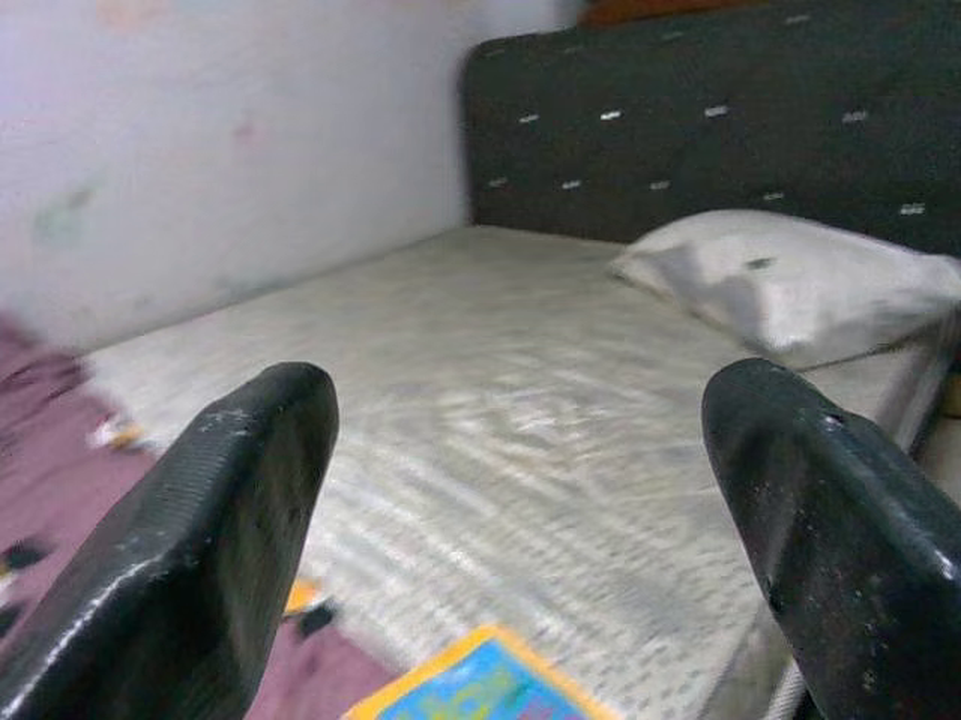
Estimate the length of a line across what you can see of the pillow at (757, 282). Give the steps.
Actual span ≈ 58.5 cm
Edge pixels: (627, 249), (923, 325)
Span in the image = √((923 − 627)² + (325 − 249)²) = 306 px
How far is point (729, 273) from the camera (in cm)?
107.0
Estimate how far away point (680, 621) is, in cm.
55.0
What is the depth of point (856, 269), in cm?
95.5
